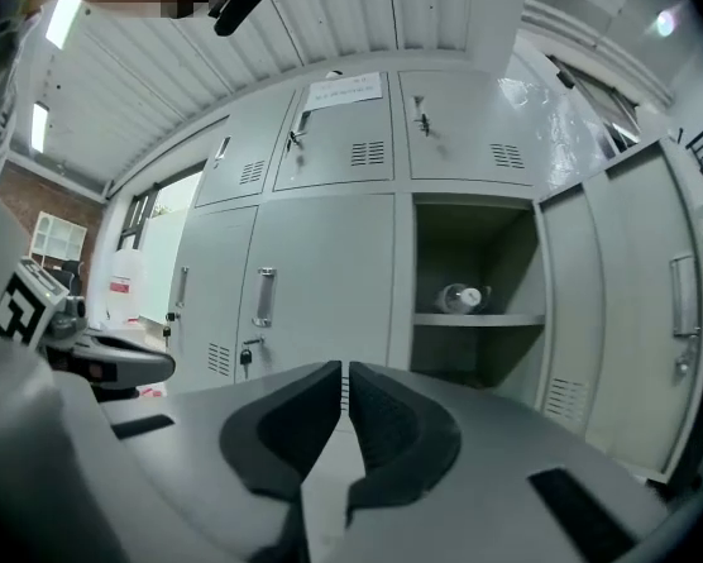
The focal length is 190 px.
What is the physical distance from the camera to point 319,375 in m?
0.10

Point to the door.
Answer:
(626, 310)

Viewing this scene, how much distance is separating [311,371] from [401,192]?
319 mm

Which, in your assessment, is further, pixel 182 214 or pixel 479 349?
pixel 182 214

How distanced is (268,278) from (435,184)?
0.35 m

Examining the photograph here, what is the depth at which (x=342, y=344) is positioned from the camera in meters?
0.30

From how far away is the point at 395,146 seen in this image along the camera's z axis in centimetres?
33.1

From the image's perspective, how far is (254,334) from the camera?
0.33 m

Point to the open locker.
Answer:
[476, 284]

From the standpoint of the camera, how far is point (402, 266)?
0.984ft

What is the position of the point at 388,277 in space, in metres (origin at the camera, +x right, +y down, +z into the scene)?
(0.060, -0.006, 0.301)

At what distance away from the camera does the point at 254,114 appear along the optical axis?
45.2 centimetres

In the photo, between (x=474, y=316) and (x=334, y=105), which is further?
(x=334, y=105)

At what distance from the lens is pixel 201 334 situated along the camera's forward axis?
370 millimetres

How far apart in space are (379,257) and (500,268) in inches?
16.39

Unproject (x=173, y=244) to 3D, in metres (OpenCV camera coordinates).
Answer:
(-1.865, -0.354, 1.529)

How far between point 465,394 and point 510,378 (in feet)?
1.66

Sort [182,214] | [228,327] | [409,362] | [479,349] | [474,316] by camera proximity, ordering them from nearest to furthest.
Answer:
[409,362], [474,316], [228,327], [479,349], [182,214]

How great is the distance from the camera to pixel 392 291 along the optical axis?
299mm
